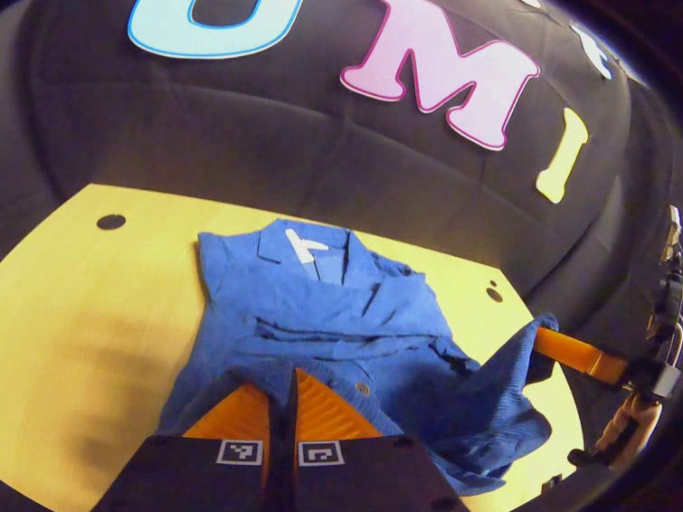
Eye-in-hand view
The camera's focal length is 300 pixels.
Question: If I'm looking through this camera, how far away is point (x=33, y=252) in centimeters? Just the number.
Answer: 25.5

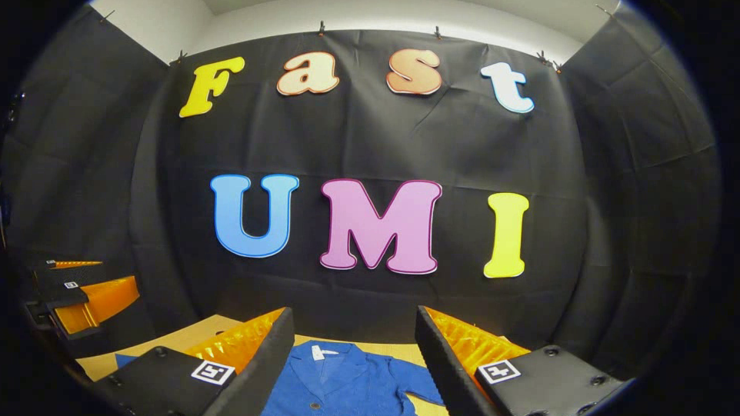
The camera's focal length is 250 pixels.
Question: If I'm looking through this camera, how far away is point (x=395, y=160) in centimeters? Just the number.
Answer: 73.4

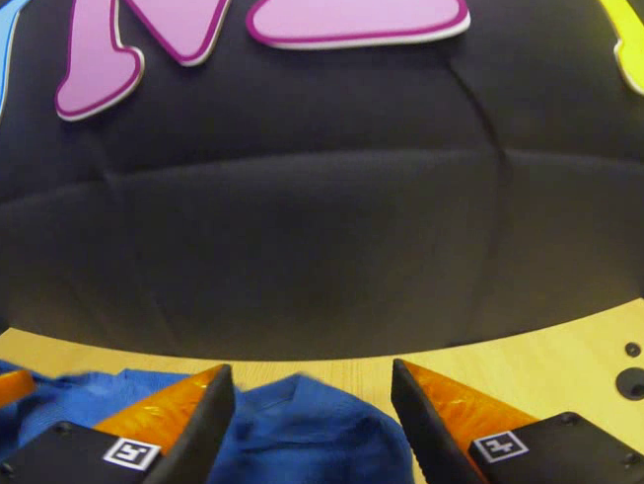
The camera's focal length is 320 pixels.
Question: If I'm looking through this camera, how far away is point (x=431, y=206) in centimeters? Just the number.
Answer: 23.3

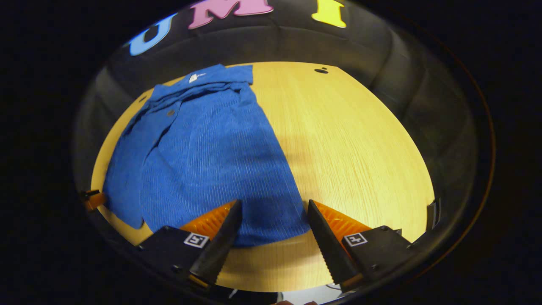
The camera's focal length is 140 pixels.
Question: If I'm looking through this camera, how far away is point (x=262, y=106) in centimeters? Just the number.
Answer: 24.6

